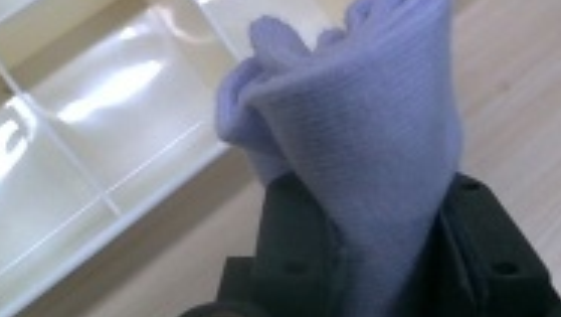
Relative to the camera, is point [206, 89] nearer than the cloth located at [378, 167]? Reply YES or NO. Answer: NO.
